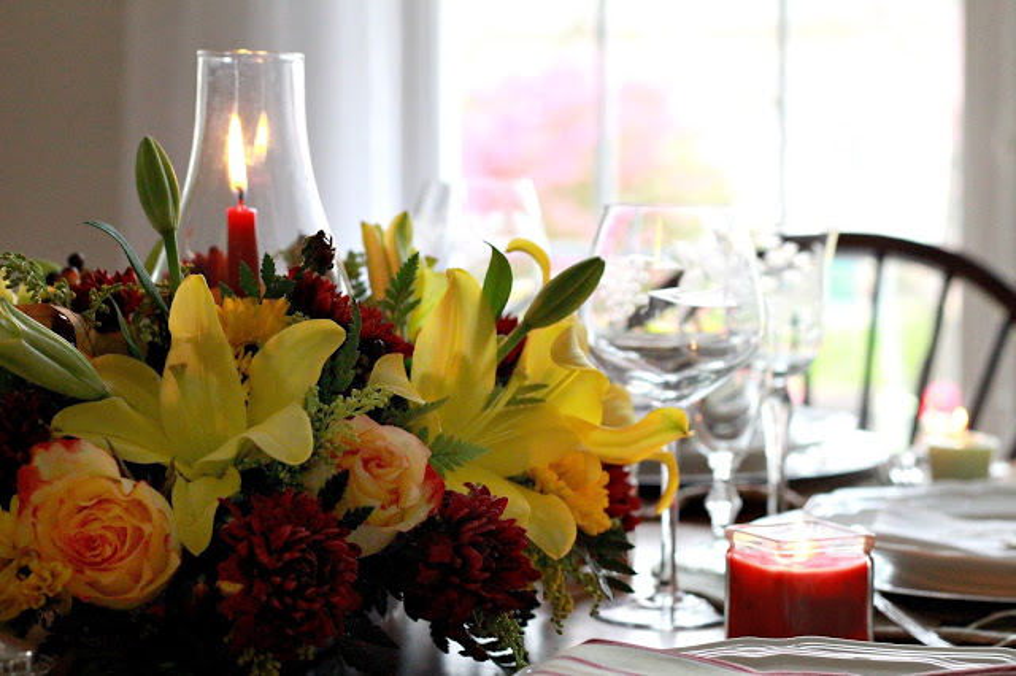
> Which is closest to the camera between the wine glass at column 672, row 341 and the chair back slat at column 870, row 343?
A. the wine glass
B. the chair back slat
A
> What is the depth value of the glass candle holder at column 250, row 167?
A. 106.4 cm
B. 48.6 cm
A
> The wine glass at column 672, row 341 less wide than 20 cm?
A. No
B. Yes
B
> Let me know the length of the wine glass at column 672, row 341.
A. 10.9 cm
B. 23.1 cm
B
